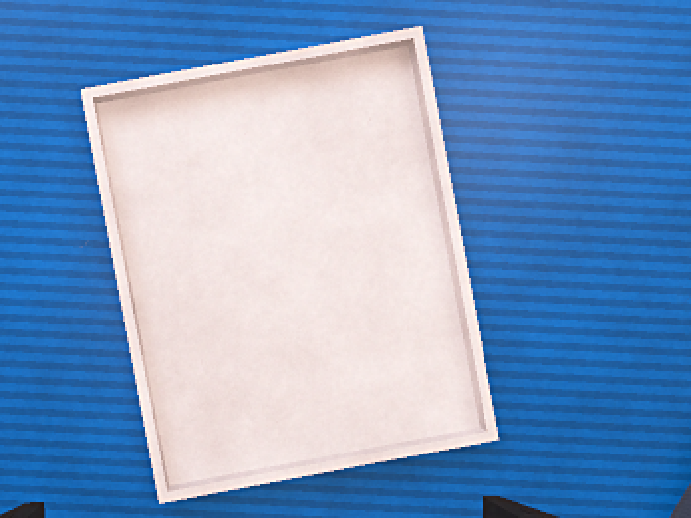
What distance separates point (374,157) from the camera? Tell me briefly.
36.5 cm or so.
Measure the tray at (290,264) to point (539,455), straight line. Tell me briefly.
It's about 17.7 cm.
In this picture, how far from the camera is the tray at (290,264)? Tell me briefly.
That's 35.4 cm.
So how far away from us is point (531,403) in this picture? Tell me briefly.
Roughly 37.8 cm.
